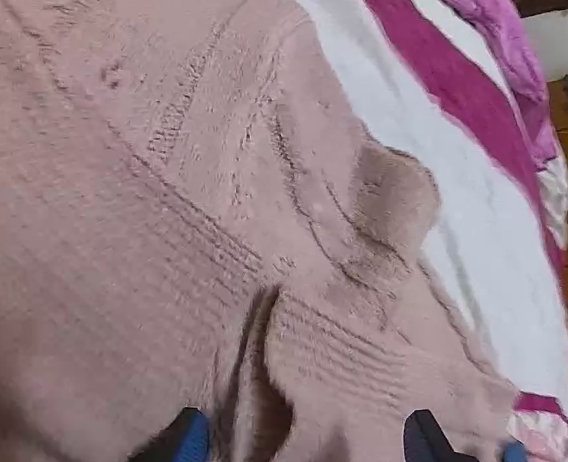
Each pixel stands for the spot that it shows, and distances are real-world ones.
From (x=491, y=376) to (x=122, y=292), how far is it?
0.23m

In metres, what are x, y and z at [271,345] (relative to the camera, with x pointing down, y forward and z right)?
(0.034, 0.120, -0.004)

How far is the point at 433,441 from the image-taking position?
8.8 centimetres

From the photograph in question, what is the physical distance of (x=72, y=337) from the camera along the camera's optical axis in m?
0.09

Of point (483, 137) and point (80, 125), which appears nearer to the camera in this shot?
point (80, 125)

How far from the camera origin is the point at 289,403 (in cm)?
11.7

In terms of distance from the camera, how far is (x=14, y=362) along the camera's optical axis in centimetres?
7.2

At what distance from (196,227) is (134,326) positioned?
0.04 metres

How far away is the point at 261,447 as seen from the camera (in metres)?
0.11

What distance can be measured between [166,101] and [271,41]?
63mm

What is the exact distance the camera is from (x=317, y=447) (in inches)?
4.57

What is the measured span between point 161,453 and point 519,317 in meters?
0.30

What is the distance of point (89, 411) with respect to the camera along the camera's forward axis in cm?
8.2

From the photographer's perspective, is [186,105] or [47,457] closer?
[47,457]

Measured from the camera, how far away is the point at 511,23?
19.63 inches

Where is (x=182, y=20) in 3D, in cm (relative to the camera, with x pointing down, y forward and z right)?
(-7.9, 13.2, -3.7)

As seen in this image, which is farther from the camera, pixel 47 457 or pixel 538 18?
pixel 538 18

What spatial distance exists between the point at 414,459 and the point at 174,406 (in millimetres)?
69

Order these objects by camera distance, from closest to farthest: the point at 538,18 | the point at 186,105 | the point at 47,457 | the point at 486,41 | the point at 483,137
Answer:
the point at 47,457
the point at 186,105
the point at 483,137
the point at 486,41
the point at 538,18

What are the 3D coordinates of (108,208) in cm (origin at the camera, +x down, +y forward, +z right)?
(-0.7, 10.0, -4.6)

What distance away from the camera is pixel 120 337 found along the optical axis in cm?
9.5

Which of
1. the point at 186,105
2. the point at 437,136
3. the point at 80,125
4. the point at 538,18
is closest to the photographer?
the point at 80,125

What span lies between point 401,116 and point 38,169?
0.21 metres
